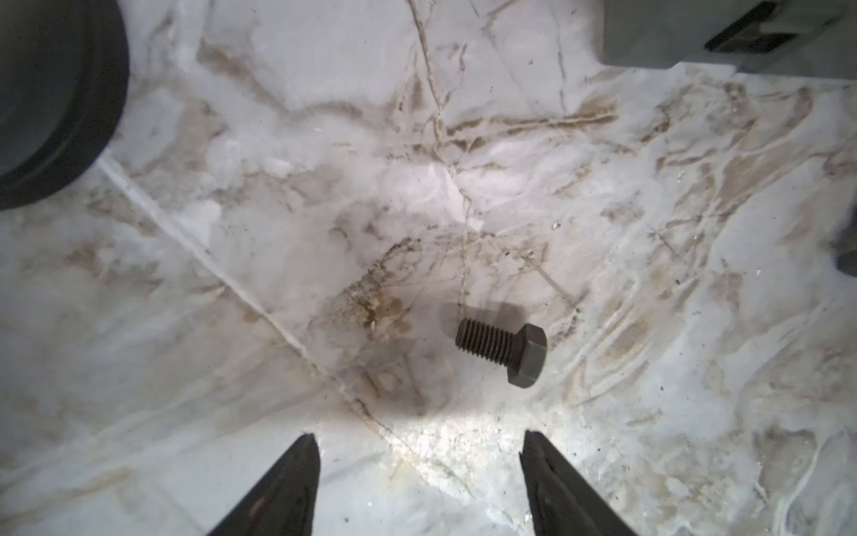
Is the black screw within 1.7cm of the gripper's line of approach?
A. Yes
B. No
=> B
